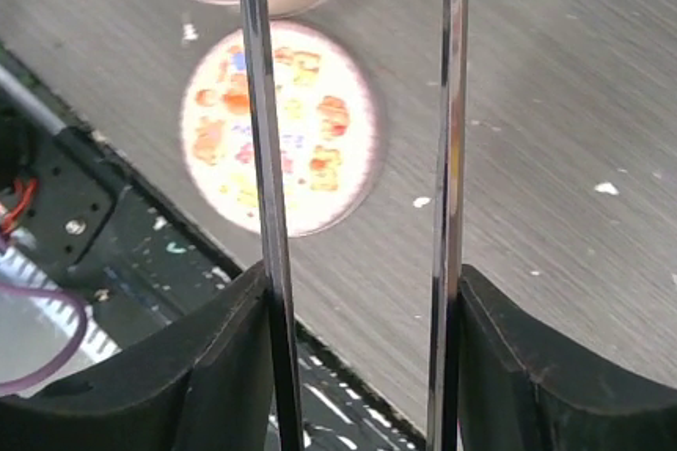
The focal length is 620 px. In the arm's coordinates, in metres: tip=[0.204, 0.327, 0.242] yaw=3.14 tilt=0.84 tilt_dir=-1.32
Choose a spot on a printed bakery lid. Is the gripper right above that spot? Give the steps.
Printed bakery lid: pixel (327, 115)
Spot straight below the gripper: (474, 206)
Offset right in the image ~ -0.087 m
Offset up in the image ~ 0.054 m
Image right, in the arm's axes = (cos(yaw), sin(yaw)) = (cos(3.14), sin(3.14)) = (-1.000, 0.002)
Image up, in the arm's axes = (-sin(yaw), cos(yaw)) = (-0.002, -1.000)
Move = offset right * image right + offset up * image up = -0.087 * (-1.000, 0.002) + 0.054 * (-0.002, -1.000) = (0.087, -0.054) m
Target = tip + move = (0.204, 0.327) + (0.087, -0.054) = (0.291, 0.273) m
Distance to move = sqrt(0.087**2 + (-0.054)**2) = 0.102 m
Lined up (within 0.02 m)? 0.102 >= 0.02, so no
